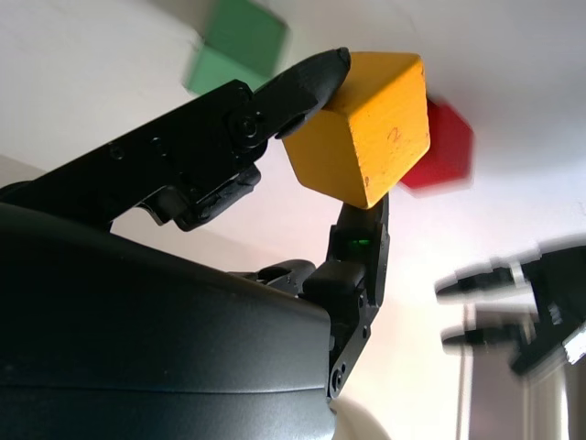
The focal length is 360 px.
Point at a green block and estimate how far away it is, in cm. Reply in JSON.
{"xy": [240, 44], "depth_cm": 20.4}
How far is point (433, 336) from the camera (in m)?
1.112
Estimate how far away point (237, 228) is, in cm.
67.7
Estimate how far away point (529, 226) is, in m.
0.412
